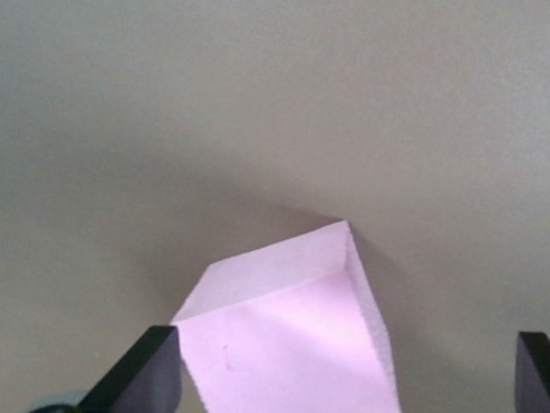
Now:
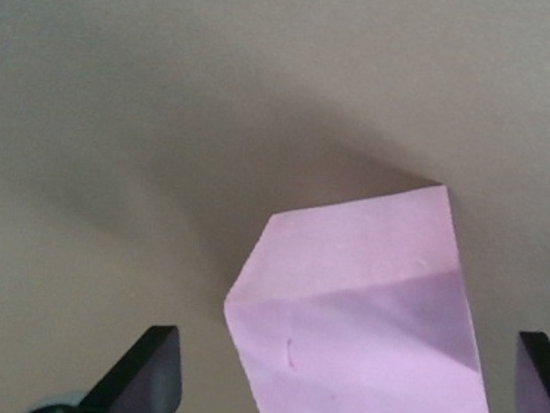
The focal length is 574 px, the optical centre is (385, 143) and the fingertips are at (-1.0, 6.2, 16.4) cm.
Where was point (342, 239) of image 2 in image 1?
[262, 267]
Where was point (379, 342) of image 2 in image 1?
[296, 337]
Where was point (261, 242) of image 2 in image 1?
[200, 283]
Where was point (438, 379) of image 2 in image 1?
[346, 362]
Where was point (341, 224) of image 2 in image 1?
[262, 258]
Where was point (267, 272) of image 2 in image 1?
[204, 298]
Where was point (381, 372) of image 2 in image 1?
[301, 362]
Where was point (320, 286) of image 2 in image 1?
[245, 299]
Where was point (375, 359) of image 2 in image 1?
[295, 353]
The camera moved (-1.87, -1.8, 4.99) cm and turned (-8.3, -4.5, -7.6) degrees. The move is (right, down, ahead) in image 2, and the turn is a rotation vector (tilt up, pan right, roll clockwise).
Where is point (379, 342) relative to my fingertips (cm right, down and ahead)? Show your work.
Match in image 1: (296, 337)
Lens distortion: small
With the camera's turn undone = (296, 337) rotated by (8.3, 4.5, 7.6) degrees = (326, 237)
Disparity in y = 237 - 342 = -105 px
Pixels from centre = 237 - 143 = 94 px
Depth = (focal length × move down - pixels from centre × move ahead) / disparity = (574 × (-1.8) - 94 × 4.99) / (-105) = (-1033.2 - 469.06) / (-105) = -1502.26 / (-105) = 14.3 cm
Right of the camera = (x - centre x) × depth / focal length = (379 - 385) × 14.3 / 574 = -0.1 cm
Down from the camera = (y - centre y) × depth / focal length = (342 - 143) × 14.3 / 574 = 5.0 cm
Offset = (right, down, depth) - fingertips = (-0.1, 5.0, 14.3) - (-1.0, 6.2, 16.4) = (0.9, -1.2, -2.1) cm
Between the fingers? maybe
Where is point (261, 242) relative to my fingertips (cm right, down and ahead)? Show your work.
Match in image 1: (200, 283)
Lens distortion: small
With the camera's turn undone = (200, 283) rotated by (8.3, 4.5, 7.6) degrees = (241, 174)
Disparity in y = 174 - 242 = -68 px
Pixels from centre = 174 - 143 = 31 px
Depth = (focal length × move down - pixels from centre × move ahead) / disparity = (574 × (-1.8) - 31 × 4.99) / (-68) = (-1033.2 - 154.69) / (-68) = -1187.89 / (-68) = 17.5 cm
Right of the camera = (x - centre x) × depth / focal length = (261 - 385) × 17.5 / 574 = -3.8 cm
Down from the camera = (y - centre y) × depth / focal length = (242 - 143) × 17.5 / 574 = 3.0 cm
Offset = (right, down, depth) - fingertips = (-3.8, 3.0, 17.5) - (-1.0, 6.2, 16.4) = (-2.8, -3.2, 1.1) cm
Between the fingers? no
